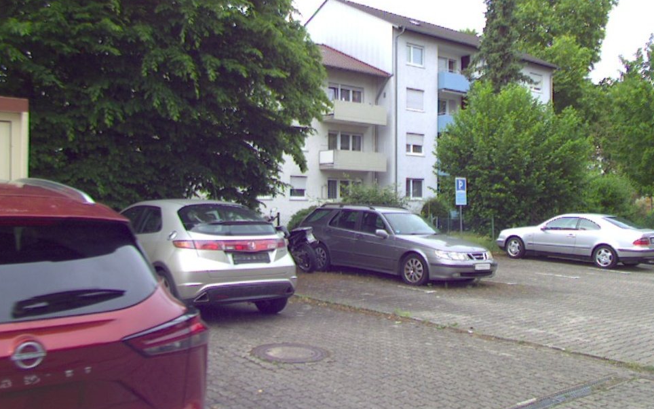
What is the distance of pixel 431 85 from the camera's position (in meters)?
44.0

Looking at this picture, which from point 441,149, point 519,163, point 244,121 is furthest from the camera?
point 441,149

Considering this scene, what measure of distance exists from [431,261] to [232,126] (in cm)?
559

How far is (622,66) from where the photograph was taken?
1450 inches

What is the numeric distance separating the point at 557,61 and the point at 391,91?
23.4m

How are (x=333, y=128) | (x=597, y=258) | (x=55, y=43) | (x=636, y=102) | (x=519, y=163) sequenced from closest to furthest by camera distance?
(x=55, y=43), (x=597, y=258), (x=519, y=163), (x=636, y=102), (x=333, y=128)

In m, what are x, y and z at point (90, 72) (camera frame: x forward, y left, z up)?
(11.65, 4.10, 2.21)

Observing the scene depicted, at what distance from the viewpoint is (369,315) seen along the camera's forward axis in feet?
29.7

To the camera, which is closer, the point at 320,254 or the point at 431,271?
the point at 431,271

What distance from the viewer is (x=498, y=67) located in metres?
34.0

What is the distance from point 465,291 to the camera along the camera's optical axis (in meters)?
11.7

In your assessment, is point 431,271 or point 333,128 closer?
point 431,271

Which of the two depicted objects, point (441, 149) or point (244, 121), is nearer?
point (244, 121)

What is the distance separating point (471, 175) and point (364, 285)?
11.2m

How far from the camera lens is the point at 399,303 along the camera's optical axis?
34.0ft

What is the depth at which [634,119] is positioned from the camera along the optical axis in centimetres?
3432

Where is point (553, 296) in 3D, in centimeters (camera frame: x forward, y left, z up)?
(1159, -387, -151)

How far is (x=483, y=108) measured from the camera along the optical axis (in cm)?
2326

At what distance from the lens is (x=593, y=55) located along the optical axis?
6216cm

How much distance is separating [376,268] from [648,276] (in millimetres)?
6600

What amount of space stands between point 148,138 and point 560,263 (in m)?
11.2

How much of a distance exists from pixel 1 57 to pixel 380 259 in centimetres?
753

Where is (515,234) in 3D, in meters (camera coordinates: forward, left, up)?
(19.85, -5.54, -0.85)
